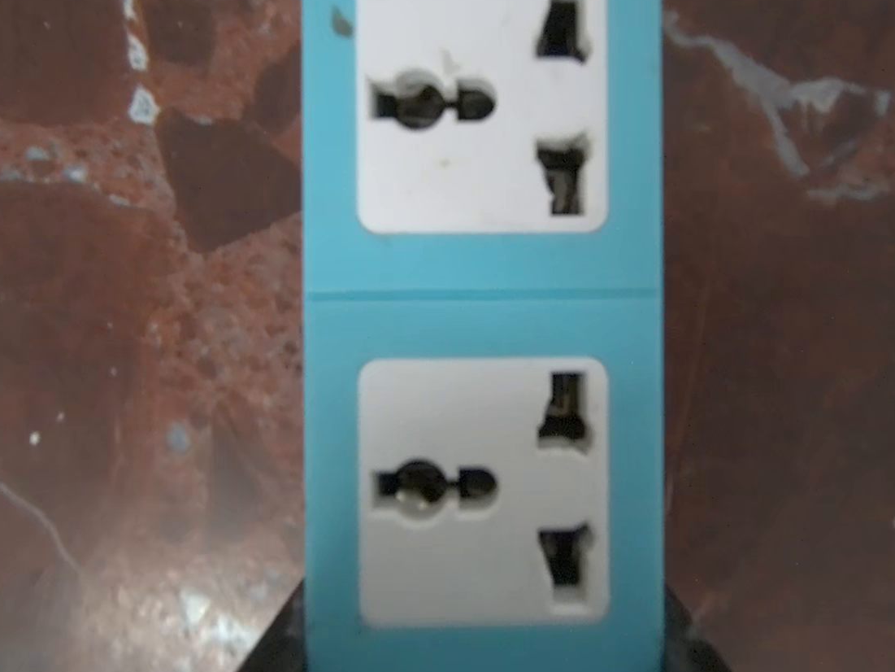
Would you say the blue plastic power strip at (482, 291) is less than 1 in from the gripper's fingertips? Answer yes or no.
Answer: no
